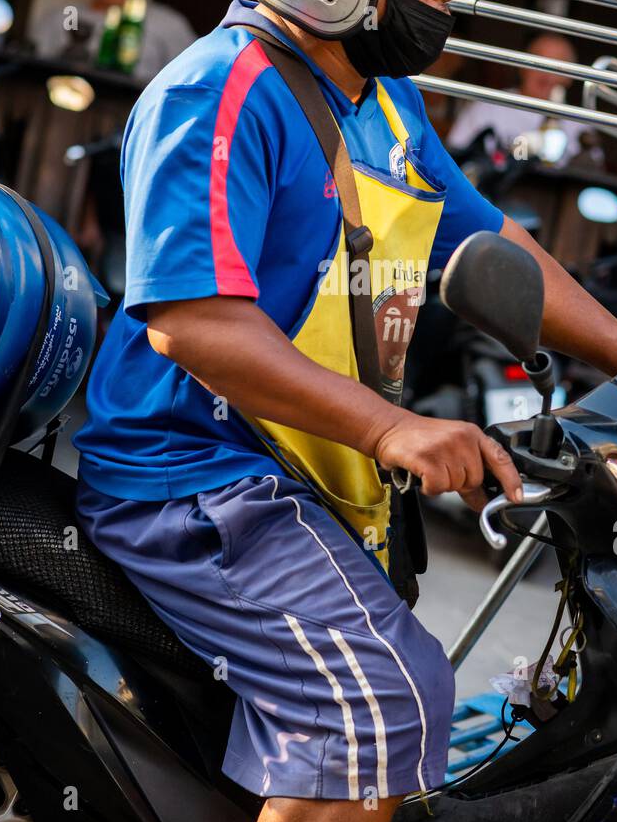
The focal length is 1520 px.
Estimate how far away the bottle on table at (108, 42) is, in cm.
775.8
